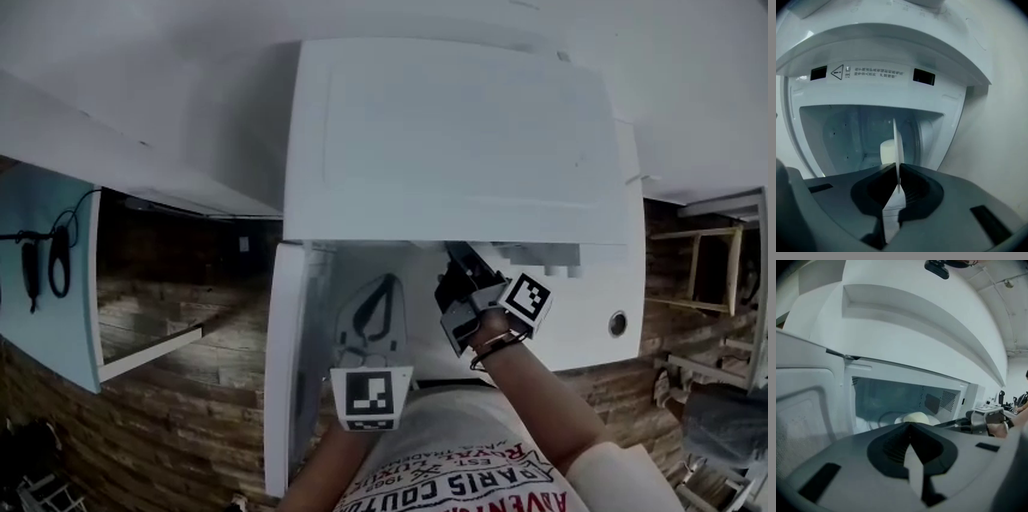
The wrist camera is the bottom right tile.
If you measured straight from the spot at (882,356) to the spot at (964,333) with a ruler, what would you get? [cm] 72.0 centimetres
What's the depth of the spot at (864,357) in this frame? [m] 0.113 metres
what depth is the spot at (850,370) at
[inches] 4.4 inches
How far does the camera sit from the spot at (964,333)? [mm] 440 millimetres
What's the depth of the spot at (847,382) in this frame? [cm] 11.5 centimetres
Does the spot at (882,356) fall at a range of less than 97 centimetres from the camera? Yep
